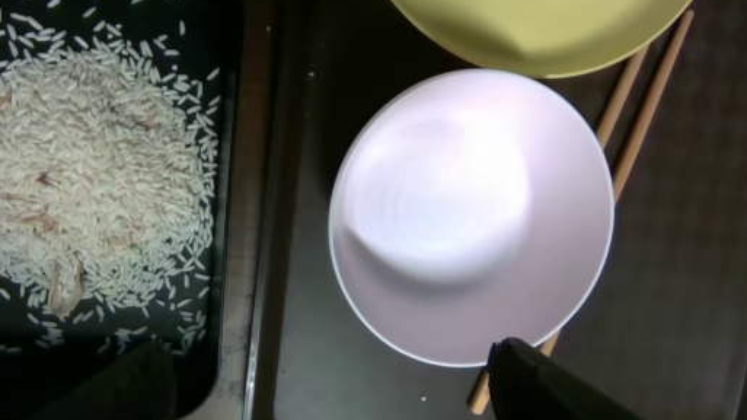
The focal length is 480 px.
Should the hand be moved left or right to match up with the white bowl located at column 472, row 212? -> right
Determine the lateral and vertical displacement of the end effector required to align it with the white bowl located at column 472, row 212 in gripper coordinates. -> 7.2 cm to the right and 3.7 cm down
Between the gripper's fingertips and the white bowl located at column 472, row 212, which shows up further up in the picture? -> the white bowl located at column 472, row 212
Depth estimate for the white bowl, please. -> 23.4 cm
